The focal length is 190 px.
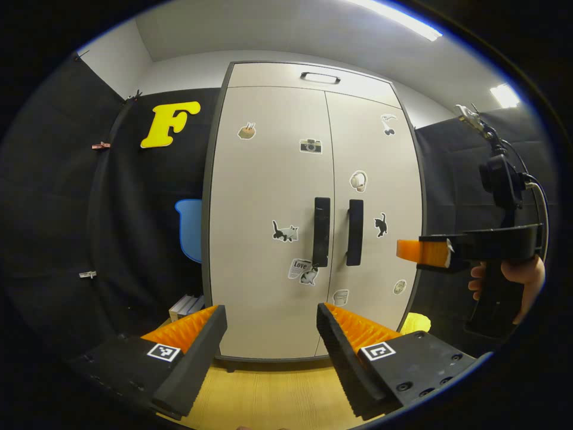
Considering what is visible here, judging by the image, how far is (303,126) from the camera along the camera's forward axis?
38.5 cm

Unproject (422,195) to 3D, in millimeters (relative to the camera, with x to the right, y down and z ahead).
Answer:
(343, -56, 390)

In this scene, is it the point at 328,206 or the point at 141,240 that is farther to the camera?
the point at 141,240

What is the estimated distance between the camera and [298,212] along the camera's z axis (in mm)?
376

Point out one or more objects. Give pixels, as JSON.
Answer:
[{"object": "wooden floor", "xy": [271, 397]}]

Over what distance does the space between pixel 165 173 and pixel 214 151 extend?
1.684ft

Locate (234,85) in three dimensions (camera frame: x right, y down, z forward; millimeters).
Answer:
(-124, -385, 374)

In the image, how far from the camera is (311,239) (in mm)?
377

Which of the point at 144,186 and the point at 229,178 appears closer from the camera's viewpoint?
the point at 229,178

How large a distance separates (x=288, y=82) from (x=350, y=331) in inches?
21.96

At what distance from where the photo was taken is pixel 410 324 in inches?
20.31

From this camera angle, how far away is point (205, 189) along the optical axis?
14.10 inches

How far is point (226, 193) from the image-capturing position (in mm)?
363

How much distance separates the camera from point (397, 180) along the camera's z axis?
39.2 centimetres

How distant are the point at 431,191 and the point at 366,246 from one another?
0.624 metres

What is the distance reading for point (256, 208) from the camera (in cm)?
36.9

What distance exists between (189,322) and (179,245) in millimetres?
736
